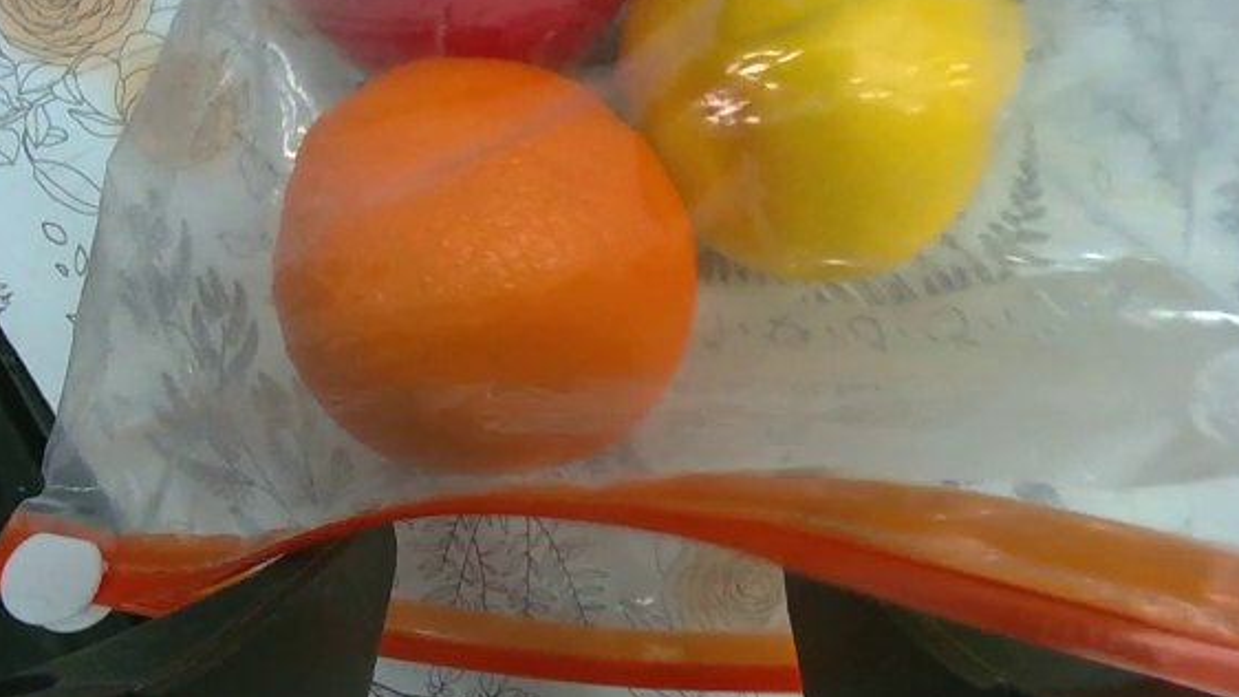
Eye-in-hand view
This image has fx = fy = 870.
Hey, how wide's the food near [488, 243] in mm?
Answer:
65 mm
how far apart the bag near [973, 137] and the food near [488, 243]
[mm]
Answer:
92 mm
